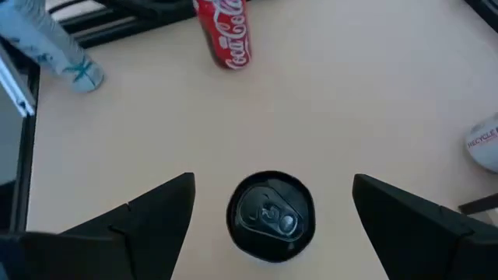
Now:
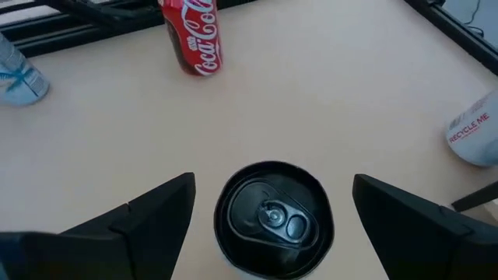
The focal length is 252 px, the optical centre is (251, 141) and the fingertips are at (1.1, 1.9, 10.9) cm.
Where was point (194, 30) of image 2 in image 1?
[225, 31]
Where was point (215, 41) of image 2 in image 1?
[244, 39]
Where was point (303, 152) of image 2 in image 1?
[317, 153]
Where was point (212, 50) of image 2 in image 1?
[242, 46]
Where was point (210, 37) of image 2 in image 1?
[240, 36]
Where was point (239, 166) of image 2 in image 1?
[255, 167]
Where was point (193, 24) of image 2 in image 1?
[224, 26]
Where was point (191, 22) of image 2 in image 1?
[222, 24]
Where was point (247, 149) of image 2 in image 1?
[268, 147]
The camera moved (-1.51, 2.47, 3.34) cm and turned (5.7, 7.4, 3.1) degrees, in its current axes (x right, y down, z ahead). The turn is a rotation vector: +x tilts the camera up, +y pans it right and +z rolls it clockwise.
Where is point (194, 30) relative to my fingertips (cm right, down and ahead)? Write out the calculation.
Same point in image 1: (225, 31)
Lens distortion: small
Corrected for the turn = (225, 31) rotated by (-5.7, -7.4, -3.1) degrees = (188, 60)
Disparity in y = 60 − 30 = 30 px
Pixels from centre = 60 − 141 = -81 px
Depth = (focal length × move down − pixels from centre × move ahead) ÷ disparity = (252 × 2.47 − (-81) × 3.34) ÷ 30 = (622.44 − (-270.54)) ÷ 30 = 892.98 ÷ 30 = 29.8 cm
Right of the camera = (x − centre x) × depth ÷ focal length = (194 − 251) × 29.8 ÷ 252 = -6.7 cm
Down from the camera = (y − centre y) × depth ÷ focal length = (30 − 141) × 29.8 ÷ 252 = -13.1 cm
From the fingertips = (right, down, depth) − fingertips = (-6.7, -13.1, 29.8) − (1.1, 1.9, 10.9) = (-7.8, -15.0, 18.9) cm
Would closing now pinch that exact spot? no
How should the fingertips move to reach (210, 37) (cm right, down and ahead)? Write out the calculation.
Same point in image 1: (240, 36)
Lens distortion: small
Corrected for the turn = (240, 36) rotated by (-5.7, -7.4, -3.1) degrees = (203, 65)
Disparity in y = 65 − 37 = 28 px
Pixels from centre = 65 − 141 = -76 px
Depth = (focal length × move down − pixels from centre × move ahead) ÷ disparity = (252 × 2.47 − (-76) × 3.34) ÷ 28 = (622.44 − (-253.84)) ÷ 28 = 876.28 ÷ 28 = 31.3 cm
Right of the camera = (x − centre x) × depth ÷ focal length = (210 − 251) × 31.3 ÷ 252 = -5.1 cm
Down from the camera = (y − centre y) × depth ÷ focal length = (37 − 141) × 31.3 ÷ 252 = -12.9 cm
From the fingertips = (right, down, depth) − fingertips = (-5.1, -12.9, 31.3) − (1.1, 1.9, 10.9) = (-6.2, -14.8, 20.4) cm
Would closing now pinch that exact spot? no
